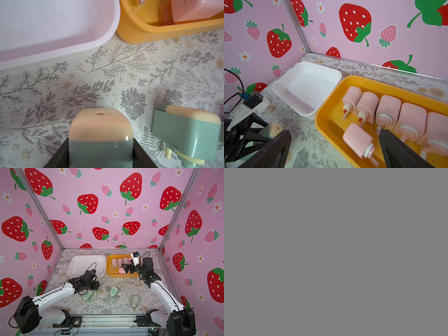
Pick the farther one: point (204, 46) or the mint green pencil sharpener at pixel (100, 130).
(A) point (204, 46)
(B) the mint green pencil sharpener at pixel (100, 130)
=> A
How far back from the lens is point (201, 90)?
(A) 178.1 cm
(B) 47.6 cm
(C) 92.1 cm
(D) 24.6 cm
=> D
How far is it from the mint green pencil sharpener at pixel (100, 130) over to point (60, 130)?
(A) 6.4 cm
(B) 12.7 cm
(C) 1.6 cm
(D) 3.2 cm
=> B
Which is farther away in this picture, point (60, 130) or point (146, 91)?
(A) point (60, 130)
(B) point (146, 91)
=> B
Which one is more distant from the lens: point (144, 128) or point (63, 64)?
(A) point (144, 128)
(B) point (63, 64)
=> A
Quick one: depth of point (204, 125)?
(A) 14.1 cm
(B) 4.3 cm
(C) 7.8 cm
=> A
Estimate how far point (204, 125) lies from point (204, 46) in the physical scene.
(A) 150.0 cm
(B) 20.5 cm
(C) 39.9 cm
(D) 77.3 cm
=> B
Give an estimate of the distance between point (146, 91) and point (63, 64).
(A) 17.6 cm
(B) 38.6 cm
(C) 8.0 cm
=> A
